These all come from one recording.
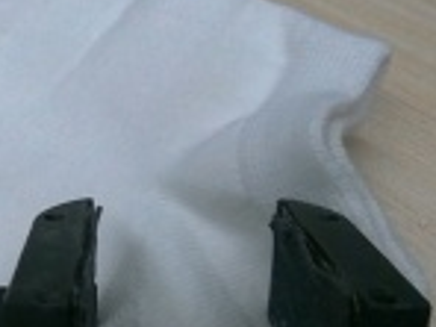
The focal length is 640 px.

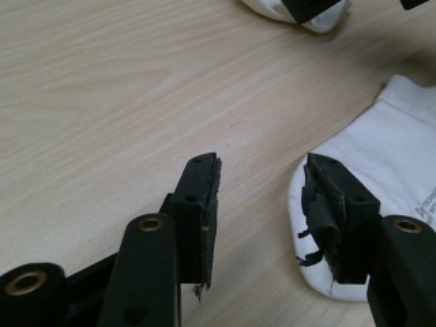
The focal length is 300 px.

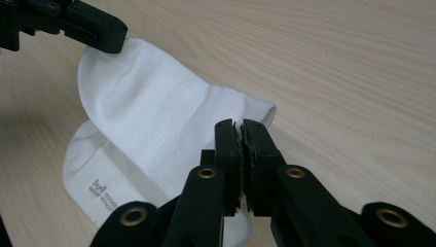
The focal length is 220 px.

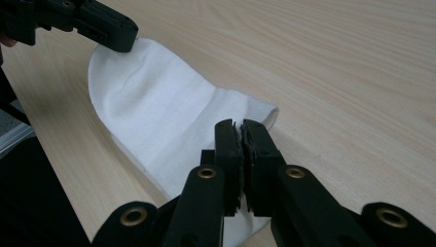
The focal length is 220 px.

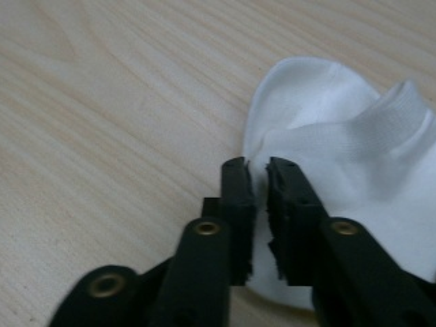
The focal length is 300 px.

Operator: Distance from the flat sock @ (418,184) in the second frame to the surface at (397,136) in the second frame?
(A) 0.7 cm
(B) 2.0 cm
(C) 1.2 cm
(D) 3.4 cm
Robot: D
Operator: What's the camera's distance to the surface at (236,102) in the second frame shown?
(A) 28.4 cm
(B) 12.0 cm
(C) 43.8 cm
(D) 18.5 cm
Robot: D
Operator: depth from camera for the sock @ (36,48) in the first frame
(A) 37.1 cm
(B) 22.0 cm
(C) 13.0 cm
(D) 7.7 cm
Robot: C
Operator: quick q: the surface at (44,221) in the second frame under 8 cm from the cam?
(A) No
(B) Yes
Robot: A
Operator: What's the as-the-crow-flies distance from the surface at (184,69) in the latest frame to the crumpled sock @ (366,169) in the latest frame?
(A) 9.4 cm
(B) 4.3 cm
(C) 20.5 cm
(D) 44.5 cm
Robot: A
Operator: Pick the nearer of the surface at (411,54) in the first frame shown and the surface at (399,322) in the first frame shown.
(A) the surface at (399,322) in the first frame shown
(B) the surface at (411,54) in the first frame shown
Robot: A
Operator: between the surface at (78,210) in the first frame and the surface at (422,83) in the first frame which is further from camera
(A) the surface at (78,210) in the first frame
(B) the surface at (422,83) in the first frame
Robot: B
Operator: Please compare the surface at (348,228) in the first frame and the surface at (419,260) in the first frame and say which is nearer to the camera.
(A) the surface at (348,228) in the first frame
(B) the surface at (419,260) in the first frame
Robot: A
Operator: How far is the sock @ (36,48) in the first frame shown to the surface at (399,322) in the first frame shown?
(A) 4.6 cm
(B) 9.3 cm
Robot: B
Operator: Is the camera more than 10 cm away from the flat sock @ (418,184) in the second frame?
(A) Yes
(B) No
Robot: A
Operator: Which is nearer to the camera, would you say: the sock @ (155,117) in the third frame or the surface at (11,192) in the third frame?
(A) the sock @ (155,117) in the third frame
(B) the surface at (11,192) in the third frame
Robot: A
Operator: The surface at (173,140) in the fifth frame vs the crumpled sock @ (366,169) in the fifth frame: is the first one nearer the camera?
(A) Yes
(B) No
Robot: B
